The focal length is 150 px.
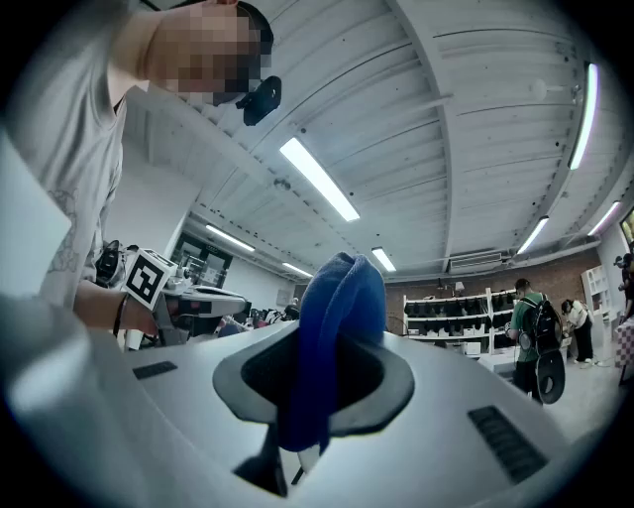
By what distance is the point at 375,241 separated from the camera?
10.273 feet

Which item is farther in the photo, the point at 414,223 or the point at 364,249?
the point at 364,249

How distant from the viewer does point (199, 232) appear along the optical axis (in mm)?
3815

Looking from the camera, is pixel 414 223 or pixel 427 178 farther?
pixel 414 223

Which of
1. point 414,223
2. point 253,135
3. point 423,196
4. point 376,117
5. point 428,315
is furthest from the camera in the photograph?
point 428,315

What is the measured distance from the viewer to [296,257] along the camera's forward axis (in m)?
4.765

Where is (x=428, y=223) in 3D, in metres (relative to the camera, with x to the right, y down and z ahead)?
(1.946, -0.432, 2.266)

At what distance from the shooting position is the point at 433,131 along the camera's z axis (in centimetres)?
102.1

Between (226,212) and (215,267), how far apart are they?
244.4 cm

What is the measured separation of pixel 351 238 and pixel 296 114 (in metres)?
2.471

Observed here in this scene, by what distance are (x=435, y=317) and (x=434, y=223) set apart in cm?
219.1

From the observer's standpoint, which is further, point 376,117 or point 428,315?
point 428,315

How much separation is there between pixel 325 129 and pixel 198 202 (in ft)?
9.947

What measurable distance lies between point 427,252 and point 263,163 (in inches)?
151.62

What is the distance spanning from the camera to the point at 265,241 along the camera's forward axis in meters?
4.018

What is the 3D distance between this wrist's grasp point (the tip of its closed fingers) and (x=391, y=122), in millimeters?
1735

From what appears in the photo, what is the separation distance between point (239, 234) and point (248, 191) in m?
1.574

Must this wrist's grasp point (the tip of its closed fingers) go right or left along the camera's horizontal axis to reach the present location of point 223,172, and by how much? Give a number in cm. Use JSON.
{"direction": "left", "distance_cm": 142.2}

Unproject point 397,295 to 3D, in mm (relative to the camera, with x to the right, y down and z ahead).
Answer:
(2396, 1403, 4068)

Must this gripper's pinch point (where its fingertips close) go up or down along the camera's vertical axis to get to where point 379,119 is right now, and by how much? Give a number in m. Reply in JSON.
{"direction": "up", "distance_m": 1.262}

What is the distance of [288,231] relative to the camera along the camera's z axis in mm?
3323

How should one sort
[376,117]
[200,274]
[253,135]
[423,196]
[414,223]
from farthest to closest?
[200,274]
[414,223]
[423,196]
[253,135]
[376,117]

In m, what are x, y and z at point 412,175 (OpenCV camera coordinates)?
(1.163, -0.897, 1.550)

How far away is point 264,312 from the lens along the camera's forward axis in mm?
3060

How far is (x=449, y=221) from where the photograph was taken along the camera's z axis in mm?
1862

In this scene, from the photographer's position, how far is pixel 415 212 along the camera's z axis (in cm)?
210.5

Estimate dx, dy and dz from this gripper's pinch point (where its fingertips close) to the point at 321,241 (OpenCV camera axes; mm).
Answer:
(95, -212, 3403)
